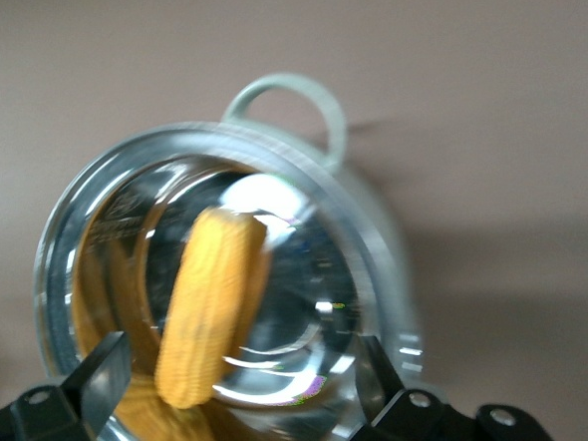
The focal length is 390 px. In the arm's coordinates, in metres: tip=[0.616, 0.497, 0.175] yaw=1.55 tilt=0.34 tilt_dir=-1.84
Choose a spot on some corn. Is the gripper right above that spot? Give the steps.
Corn: at (210, 285)
Going straight down, the gripper lands at: (305, 284)
Gap right in the image: about -0.042 m
Gap up in the image: about 0.010 m
Image right, in the arm's axes = (cos(yaw), sin(yaw)) = (cos(1.55), sin(1.55)) = (0.021, 1.000)
Image up, in the arm's axes = (-sin(yaw), cos(yaw)) = (-1.000, 0.021)
Move = gap right * image right + gap up * image up = -0.042 * (0.021, 1.000) + 0.010 * (-1.000, 0.021) = (-0.011, -0.042) m
Goal = tip + move = (0.616, 0.497) + (-0.011, -0.042) = (0.605, 0.455) m
Length of the move = sqrt((-0.011)^2 + (-0.042)^2) = 0.043 m
Lined up (within 0.02 m)? 0.043 >= 0.02, so no
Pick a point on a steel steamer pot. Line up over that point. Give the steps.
Steel steamer pot: at (115, 235)
Going straight down, the gripper lands at: (305, 284)
Gap right in the image: about -0.129 m
Gap up in the image: about 0.034 m
Image right, in the arm's axes = (cos(yaw), sin(yaw)) = (cos(1.55), sin(1.55)) = (0.021, 1.000)
Image up, in the arm's axes = (-sin(yaw), cos(yaw)) = (-1.000, 0.021)
Move = gap right * image right + gap up * image up = -0.129 * (0.021, 1.000) + 0.034 * (-1.000, 0.021) = (-0.037, -0.128) m
Goal = tip + move = (0.616, 0.497) + (-0.037, -0.128) = (0.579, 0.369) m
Length of the move = sqrt((-0.037)^2 + (-0.128)^2) = 0.133 m
Lined up before moving (within 0.02 m)? 0.133 >= 0.02, so no
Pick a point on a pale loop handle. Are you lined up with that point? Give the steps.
Pale loop handle: at (303, 86)
Going straight down, the gripper lands at: (305, 284)
Gap right in the image: about -0.016 m
Gap up in the image: about 0.154 m
Image right, in the arm's axes = (cos(yaw), sin(yaw)) = (cos(1.55), sin(1.55)) = (0.021, 1.000)
Image up, in the arm's axes = (-sin(yaw), cos(yaw)) = (-1.000, 0.021)
Move = gap right * image right + gap up * image up = -0.016 * (0.021, 1.000) + 0.154 * (-1.000, 0.021) = (-0.154, -0.013) m
Goal = tip + move = (0.616, 0.497) + (-0.154, -0.013) = (0.462, 0.484) m
Length of the move = sqrt((-0.154)^2 + (-0.013)^2) = 0.155 m
Lined up (within 0.02 m)? 0.155 >= 0.02, so no
